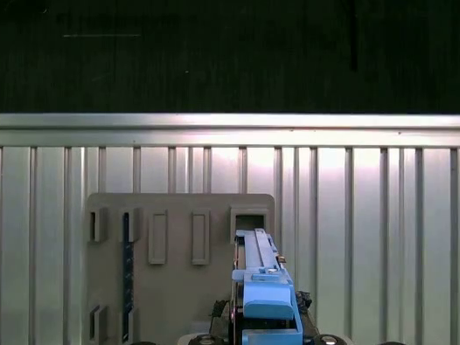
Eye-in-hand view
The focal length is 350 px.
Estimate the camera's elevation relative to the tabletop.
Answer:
15.3 in
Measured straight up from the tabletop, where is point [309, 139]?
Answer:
0.0 in
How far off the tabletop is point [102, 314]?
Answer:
0.8 in
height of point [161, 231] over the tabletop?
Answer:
0.6 in
